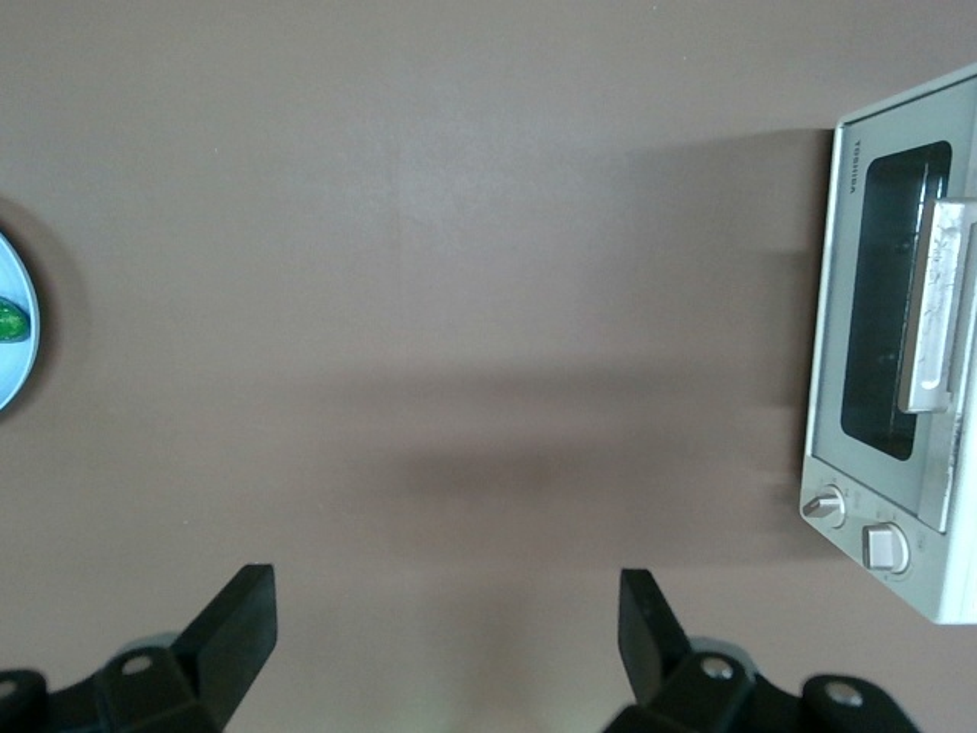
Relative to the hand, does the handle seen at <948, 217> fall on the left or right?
My answer: right.
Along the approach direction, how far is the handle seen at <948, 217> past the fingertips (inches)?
Close to 8.5 in.
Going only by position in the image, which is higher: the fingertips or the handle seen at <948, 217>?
In the image, the handle seen at <948, 217> appears higher than the fingertips.
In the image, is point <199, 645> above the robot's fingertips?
No.
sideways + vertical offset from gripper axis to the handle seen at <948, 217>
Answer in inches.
The gripper should go 11.2 in right and 4.6 in up.
